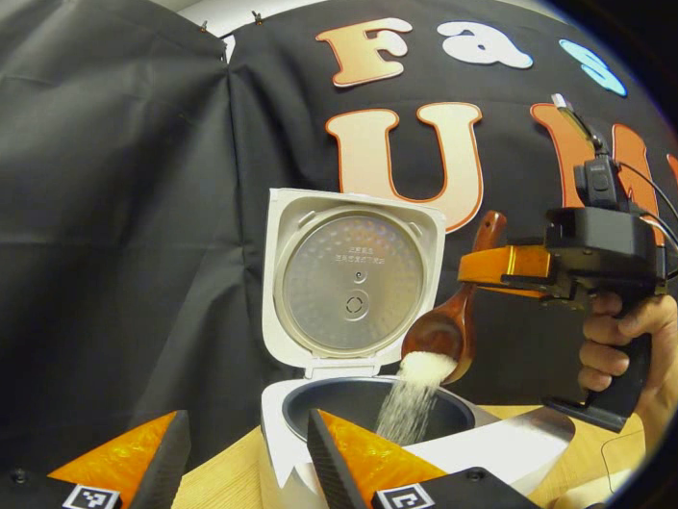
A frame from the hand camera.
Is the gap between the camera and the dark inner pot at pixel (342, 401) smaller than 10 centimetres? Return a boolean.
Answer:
False
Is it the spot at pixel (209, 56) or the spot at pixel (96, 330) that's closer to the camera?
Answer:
The spot at pixel (96, 330).
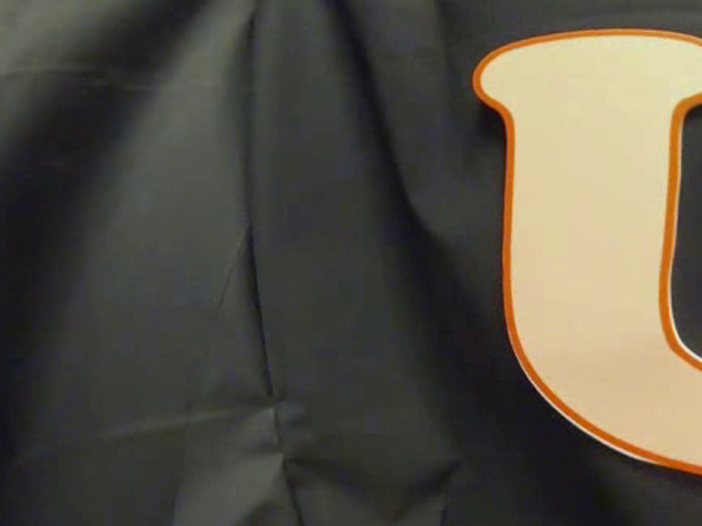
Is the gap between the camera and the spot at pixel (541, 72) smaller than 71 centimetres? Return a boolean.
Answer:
True
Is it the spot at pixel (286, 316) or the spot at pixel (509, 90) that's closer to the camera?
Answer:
The spot at pixel (509, 90).
